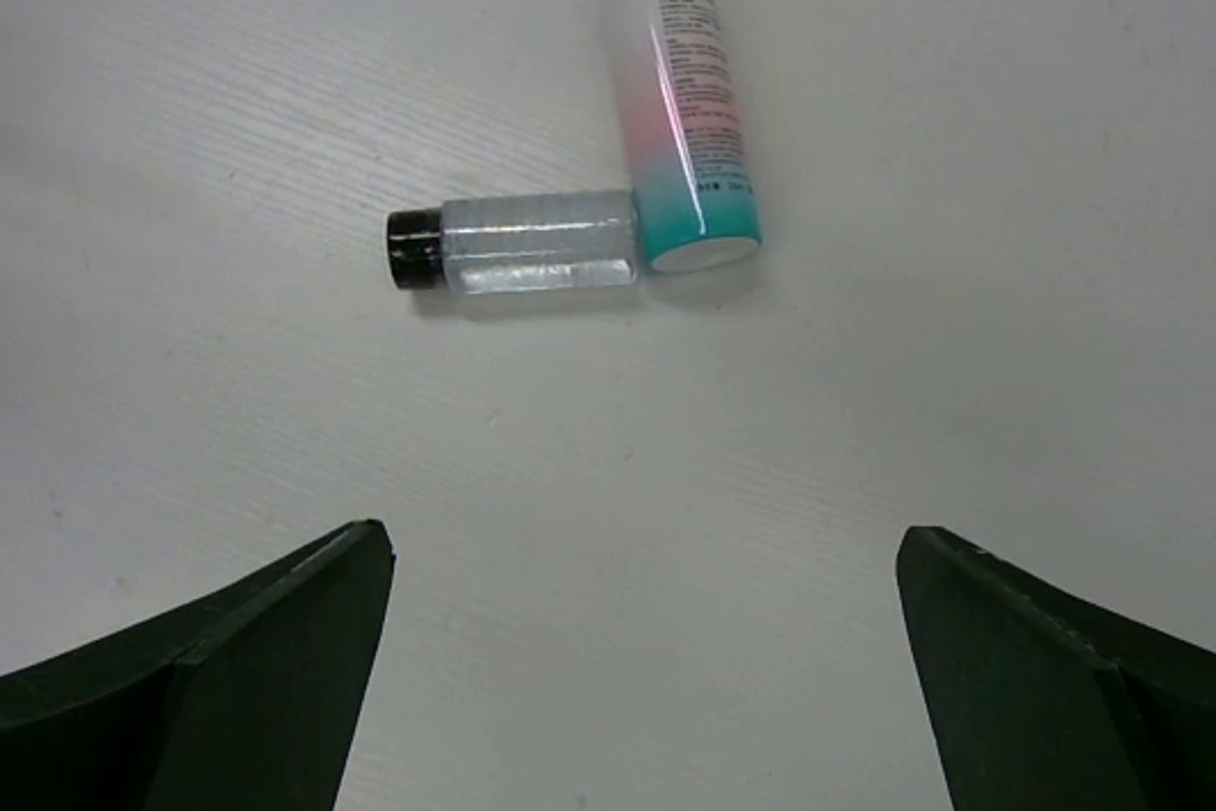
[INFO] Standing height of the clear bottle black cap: 3.0 cm.
